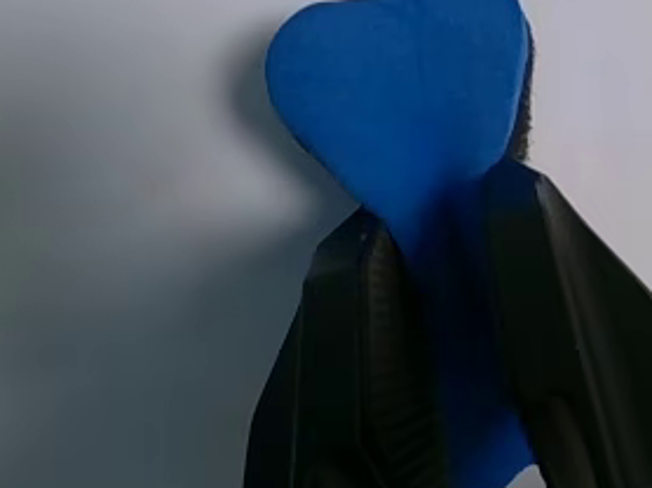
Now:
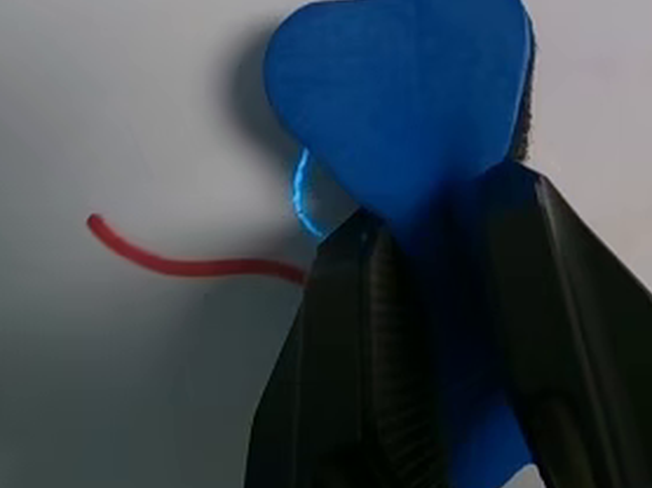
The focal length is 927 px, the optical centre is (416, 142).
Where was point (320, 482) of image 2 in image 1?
on the gripper
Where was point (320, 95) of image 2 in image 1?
moved
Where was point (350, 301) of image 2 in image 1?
on the gripper
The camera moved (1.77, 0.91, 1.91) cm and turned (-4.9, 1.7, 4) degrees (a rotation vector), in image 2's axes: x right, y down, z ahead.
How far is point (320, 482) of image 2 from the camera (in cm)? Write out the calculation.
Same point in image 1: it moves with the camera, so can't triangulate
Depth ≈ 8.3 cm
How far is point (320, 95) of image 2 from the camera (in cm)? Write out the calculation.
Same point in image 1: it moved, so can't triangulate
Depth ≈ 13.0 cm
